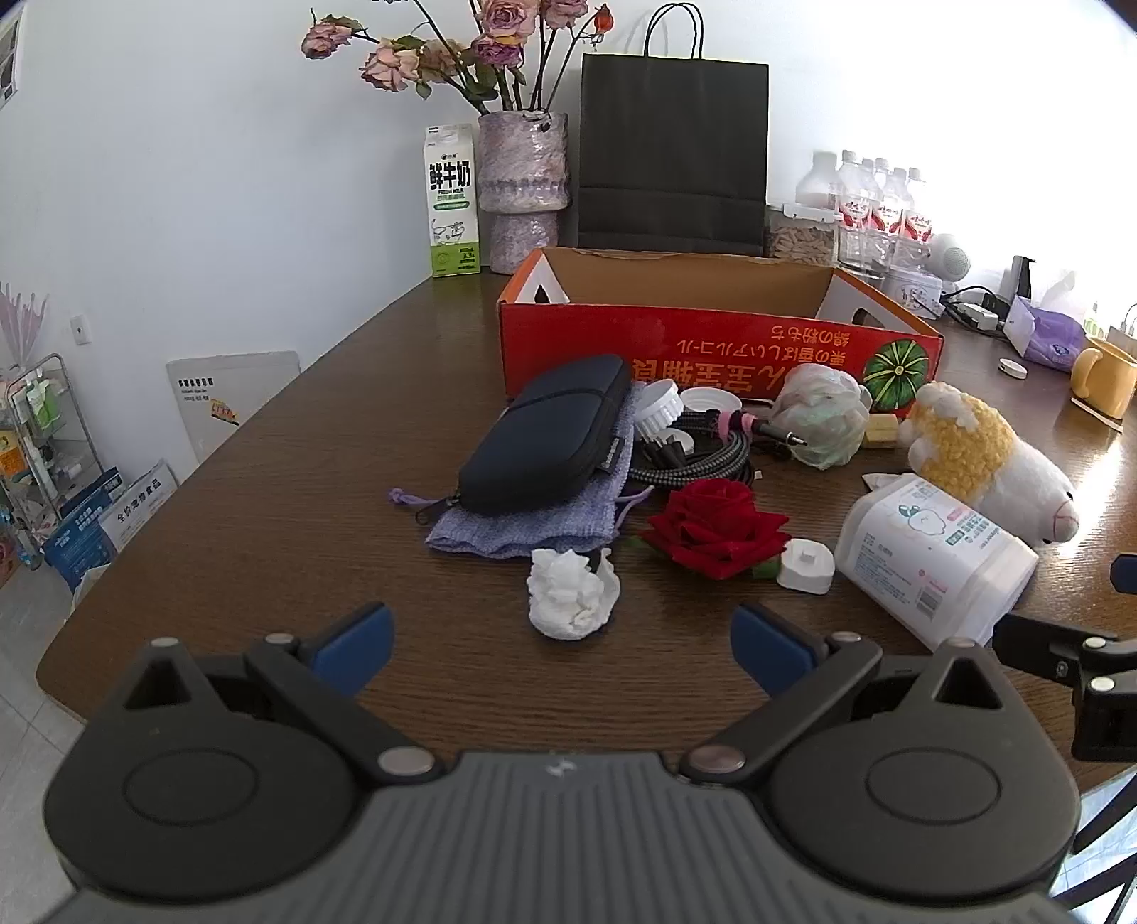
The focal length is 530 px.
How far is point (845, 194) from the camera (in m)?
0.649
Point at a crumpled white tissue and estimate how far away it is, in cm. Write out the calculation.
Location: (573, 594)
Edges: (529, 595), (620, 594)
Apparent span = sqrt((620 - 529)^2 + (595 - 594)^2) = 91 px
Actual span: about 3.7 cm
Distance from the camera = focal length * actual span / apparent span = 530 * 3.7 / 91 = 21.5 cm
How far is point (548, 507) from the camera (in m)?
0.241
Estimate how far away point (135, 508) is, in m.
1.080
